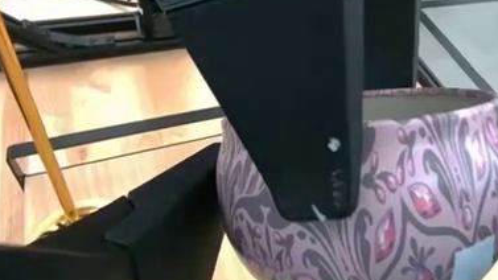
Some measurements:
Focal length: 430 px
**Question:** How far would my fingertips travel in a straight line to get to the patterned cup @ (395,262)? Reply in plain English.
**Answer:** The gap is 1.6in.

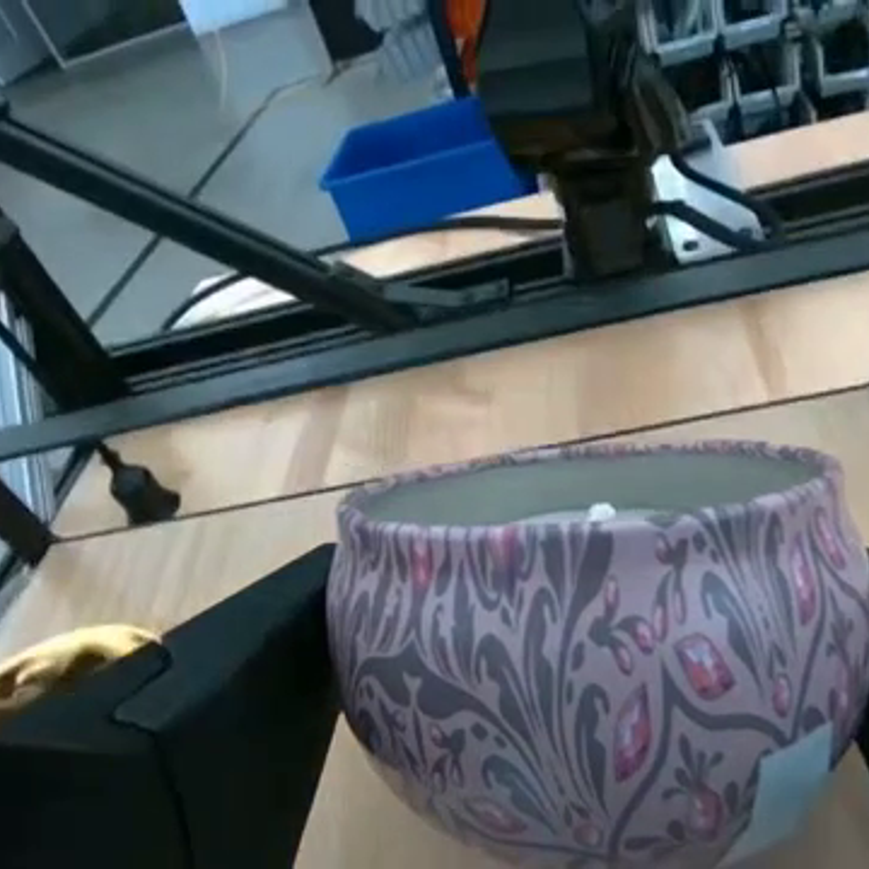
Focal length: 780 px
**Question:** How far would my fingertips travel in a straight line to get to the patterned cup? Reply in plain English.
**Answer:** The gap is 1.6in.

